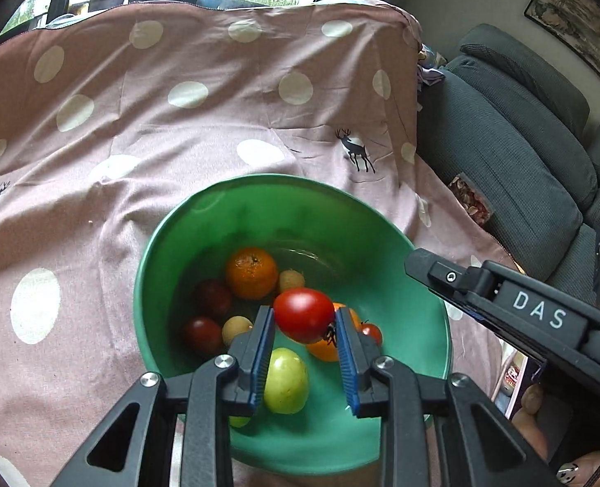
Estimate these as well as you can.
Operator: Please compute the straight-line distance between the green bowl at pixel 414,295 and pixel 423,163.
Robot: ~0.456m.
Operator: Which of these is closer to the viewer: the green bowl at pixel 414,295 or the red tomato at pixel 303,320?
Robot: The red tomato.
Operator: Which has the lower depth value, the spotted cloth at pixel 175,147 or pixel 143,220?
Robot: Pixel 143,220.
